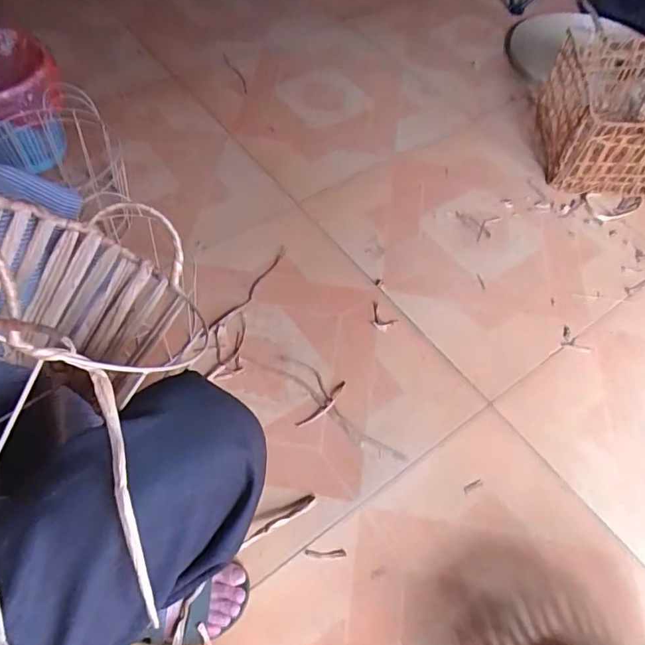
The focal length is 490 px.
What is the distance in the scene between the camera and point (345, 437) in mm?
821

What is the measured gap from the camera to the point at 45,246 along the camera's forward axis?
0.484 metres

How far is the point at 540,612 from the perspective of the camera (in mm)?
717

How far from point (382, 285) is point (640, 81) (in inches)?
36.91

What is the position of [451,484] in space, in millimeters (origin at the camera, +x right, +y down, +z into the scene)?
(206, 263, 800)

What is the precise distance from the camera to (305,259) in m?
1.024

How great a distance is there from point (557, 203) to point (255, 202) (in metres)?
0.683

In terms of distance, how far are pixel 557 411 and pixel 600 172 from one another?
597mm

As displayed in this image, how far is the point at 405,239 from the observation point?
1.059 metres

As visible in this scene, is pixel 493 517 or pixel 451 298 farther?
pixel 451 298

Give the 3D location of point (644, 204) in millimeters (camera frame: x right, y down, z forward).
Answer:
(744, -276, 1176)

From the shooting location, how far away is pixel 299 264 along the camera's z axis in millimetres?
1019

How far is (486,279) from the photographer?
103.5cm

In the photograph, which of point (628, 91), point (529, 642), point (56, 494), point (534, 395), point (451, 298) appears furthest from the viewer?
point (628, 91)

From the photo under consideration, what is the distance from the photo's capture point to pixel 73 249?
1.608 feet

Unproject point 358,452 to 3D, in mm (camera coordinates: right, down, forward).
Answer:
(56, 216, 809)

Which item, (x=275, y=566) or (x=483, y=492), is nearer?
(x=275, y=566)

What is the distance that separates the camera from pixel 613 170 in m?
1.117

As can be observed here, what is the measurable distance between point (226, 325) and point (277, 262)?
0.188 m

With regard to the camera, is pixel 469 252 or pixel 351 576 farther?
pixel 469 252

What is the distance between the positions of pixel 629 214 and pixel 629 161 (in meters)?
0.117

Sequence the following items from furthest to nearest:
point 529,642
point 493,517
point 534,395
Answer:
point 534,395
point 493,517
point 529,642

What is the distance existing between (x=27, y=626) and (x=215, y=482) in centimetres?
12.9
